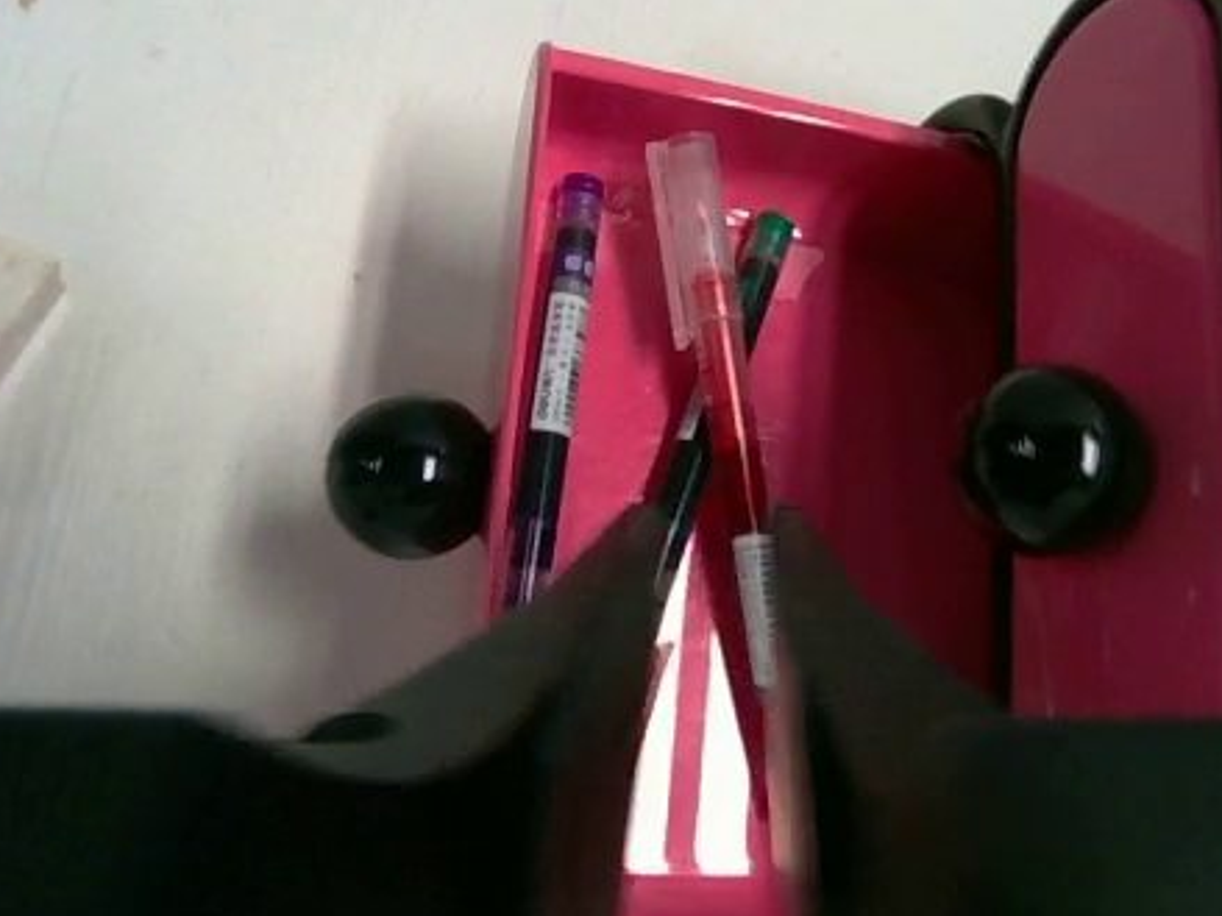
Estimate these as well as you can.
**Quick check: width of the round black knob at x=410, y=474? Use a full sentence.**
From the image, the width of the round black knob at x=410, y=474 is estimated at 28 millimeters.

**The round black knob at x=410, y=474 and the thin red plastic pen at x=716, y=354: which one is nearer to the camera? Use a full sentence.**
Of the round black knob at x=410, y=474 and the thin red plastic pen at x=716, y=354, the camera is closer to the round black knob.

